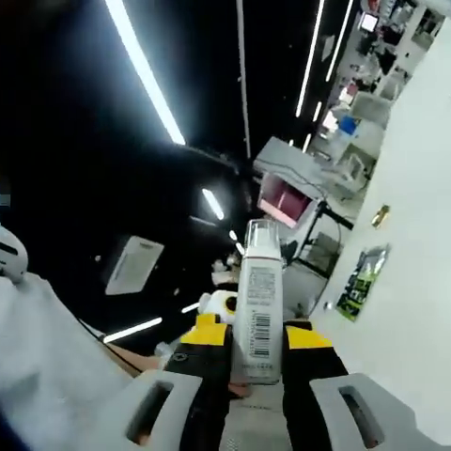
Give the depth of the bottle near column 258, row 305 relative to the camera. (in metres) Approximately 0.106 metres.
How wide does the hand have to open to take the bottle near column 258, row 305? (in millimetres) About 26 millimetres across.
